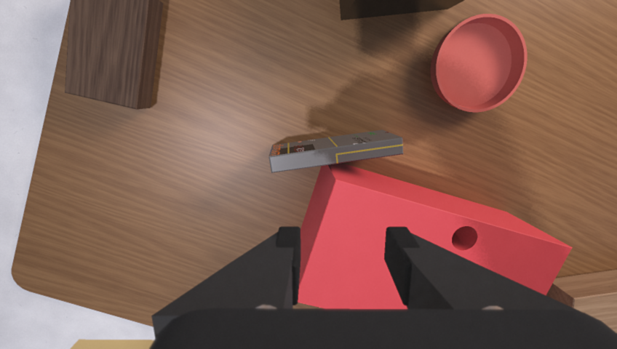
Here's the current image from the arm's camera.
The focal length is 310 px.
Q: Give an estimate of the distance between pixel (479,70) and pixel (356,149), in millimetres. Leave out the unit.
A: 125
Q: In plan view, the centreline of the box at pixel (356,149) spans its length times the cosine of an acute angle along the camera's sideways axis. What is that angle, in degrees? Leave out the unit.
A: 7
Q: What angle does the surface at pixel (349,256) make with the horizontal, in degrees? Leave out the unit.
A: 0
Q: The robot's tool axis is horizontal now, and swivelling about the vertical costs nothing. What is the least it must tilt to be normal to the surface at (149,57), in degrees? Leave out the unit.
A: 0
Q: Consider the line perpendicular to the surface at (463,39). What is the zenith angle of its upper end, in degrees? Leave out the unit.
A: 0
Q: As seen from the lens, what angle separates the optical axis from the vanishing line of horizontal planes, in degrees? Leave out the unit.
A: 75
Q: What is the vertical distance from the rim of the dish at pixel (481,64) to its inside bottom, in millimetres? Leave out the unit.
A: 11
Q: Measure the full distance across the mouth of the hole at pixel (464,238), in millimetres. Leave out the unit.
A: 18
